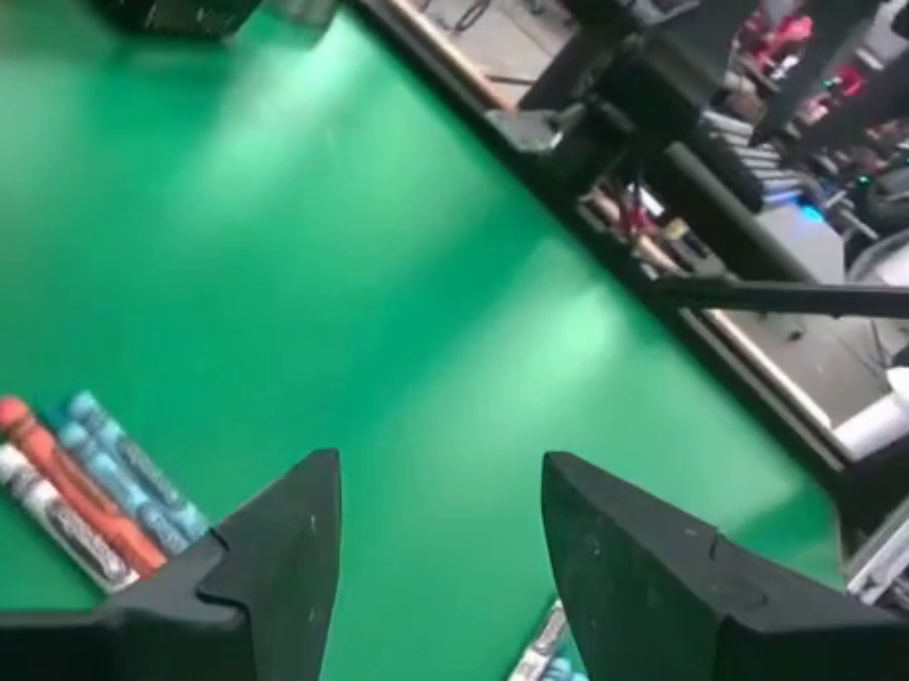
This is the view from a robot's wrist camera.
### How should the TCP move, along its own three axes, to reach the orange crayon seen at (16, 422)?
11.5 cm to the left, 2.2 cm down, 6.9 cm forward

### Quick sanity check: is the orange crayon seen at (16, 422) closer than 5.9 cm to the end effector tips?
Nope

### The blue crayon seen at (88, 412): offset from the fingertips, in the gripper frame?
10.0 cm to the left, 2.5 cm down, 8.2 cm forward

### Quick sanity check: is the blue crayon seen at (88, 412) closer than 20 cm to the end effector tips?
Yep

